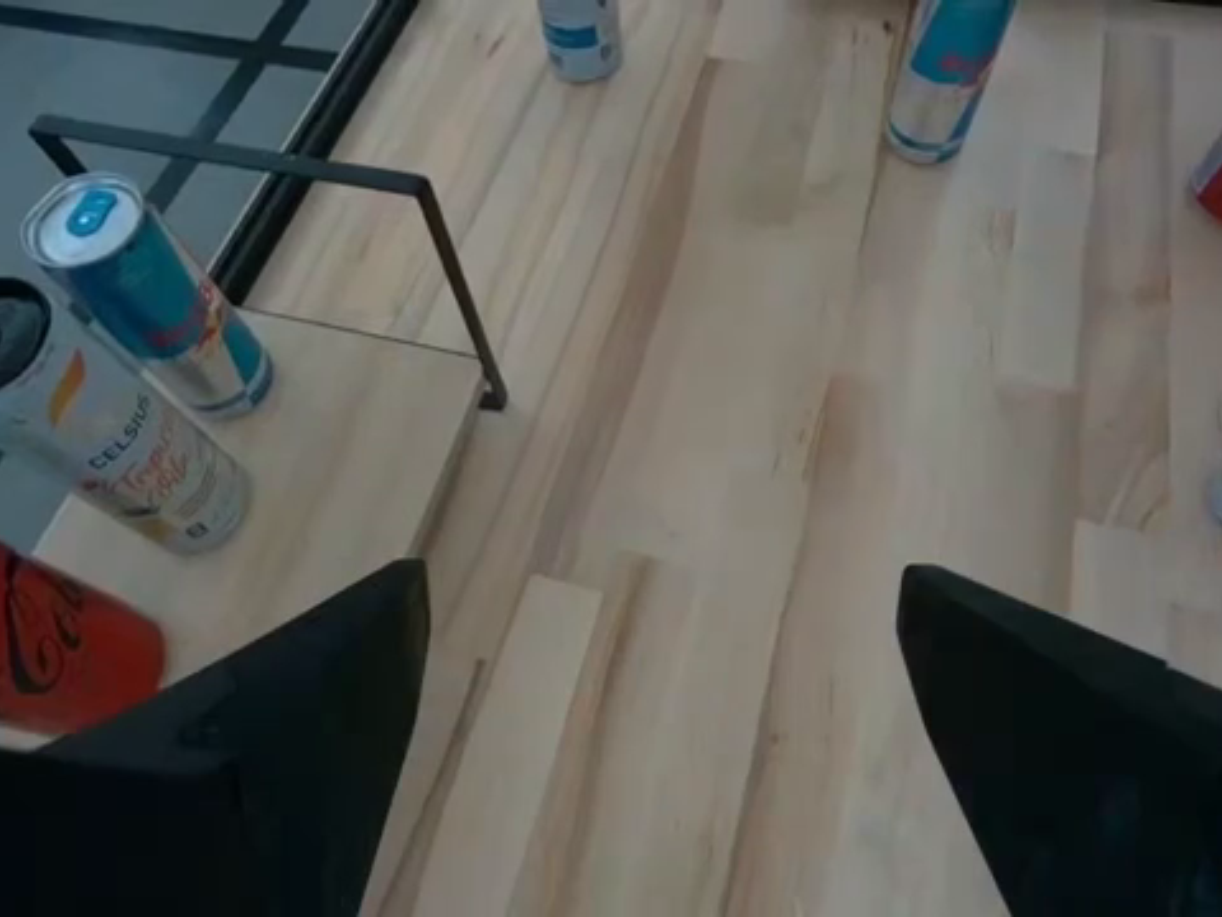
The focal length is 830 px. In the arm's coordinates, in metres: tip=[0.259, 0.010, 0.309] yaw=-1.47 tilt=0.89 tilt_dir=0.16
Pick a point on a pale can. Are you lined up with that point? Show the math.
Pale can: at (3, 360)
Spot straight below the gripper: (683, 854)
Offset right in the picture ≈ -0.238 m
Offset up in the picture ≈ 0.142 m
Picture right, in the arm's axes = (cos(yaw), sin(yaw)) = (cos(-1.47), sin(-1.47)) = (0.101, -0.995)
Picture up, in the arm's axes = (-sin(yaw), cos(yaw)) = (0.995, 0.101)
Move = offset right × picture right + offset up × picture up = -0.238 × (0.101, -0.995) + 0.142 × (0.995, 0.101) = (0.117, 0.251) m
Goal = tip + move = (0.259, 0.010) + (0.117, 0.251) = (0.376, 0.261) m
Length of the move = √(0.117² + 0.251²) = 0.277 m
Lined up (within 0.02 m)? 0.277 ≥ 0.02, so no
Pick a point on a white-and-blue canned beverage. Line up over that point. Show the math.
White-and-blue canned beverage: at (100, 240)
Spot straight below the gripper: (683, 854)
Offset right in the picture ≈ -0.236 m
Offset up in the picture ≈ 0.217 m
Picture right, in the arm's axes = (cos(yaw), sin(yaw)) = (cos(-1.47), sin(-1.47)) = (0.101, -0.995)
Picture up, in the arm's axes = (-sin(yaw), cos(yaw)) = (0.995, 0.101)
Move = offset right × picture right + offset up × picture up = -0.236 × (0.101, -0.995) + 0.217 × (0.995, 0.101) = (0.192, 0.257) m
Goal = tip + move = (0.259, 0.010) + (0.192, 0.257) = (0.451, 0.267) m
Length of the move = √(0.192² + 0.257²) = 0.321 m
Lined up before moving (within 0.02 m)? 0.321 ≥ 0.02, so no
